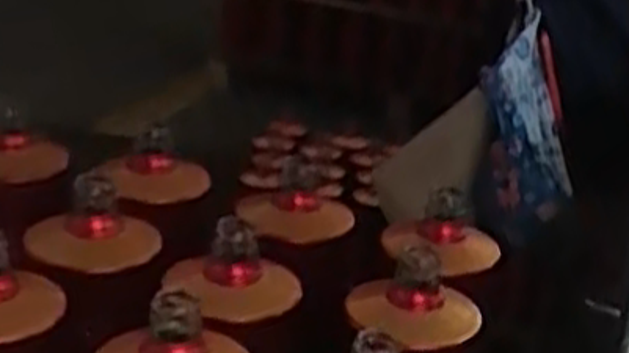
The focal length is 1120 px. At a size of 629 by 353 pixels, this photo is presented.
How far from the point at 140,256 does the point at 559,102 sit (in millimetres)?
843

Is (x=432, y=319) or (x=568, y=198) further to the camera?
(x=568, y=198)

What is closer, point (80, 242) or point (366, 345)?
point (366, 345)

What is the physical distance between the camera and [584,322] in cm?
142.7

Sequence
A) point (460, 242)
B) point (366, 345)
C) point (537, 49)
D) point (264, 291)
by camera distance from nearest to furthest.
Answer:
point (366, 345), point (264, 291), point (460, 242), point (537, 49)

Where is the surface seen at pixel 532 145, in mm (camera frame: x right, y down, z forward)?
(275, -40, 1398)

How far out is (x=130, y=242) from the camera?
692 millimetres

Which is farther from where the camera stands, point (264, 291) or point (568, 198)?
point (568, 198)

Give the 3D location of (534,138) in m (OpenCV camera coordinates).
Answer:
(0.276, -0.048, 1.395)

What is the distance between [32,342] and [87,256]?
94 mm

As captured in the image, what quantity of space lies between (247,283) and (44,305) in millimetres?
109

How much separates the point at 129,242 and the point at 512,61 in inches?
30.17

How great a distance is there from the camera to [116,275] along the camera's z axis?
67.9 cm

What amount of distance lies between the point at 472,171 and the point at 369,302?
740 millimetres

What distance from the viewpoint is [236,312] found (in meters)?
0.633

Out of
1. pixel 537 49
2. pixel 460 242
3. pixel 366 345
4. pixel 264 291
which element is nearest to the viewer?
pixel 366 345

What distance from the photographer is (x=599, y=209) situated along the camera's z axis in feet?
4.711

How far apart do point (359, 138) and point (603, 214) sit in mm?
668

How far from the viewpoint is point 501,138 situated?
4.468 feet

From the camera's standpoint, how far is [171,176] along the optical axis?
2.607ft

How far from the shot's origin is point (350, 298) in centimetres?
66.5

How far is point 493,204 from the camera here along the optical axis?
139.9cm

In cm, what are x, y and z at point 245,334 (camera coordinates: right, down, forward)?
(-3.8, 8.7, 62.1)
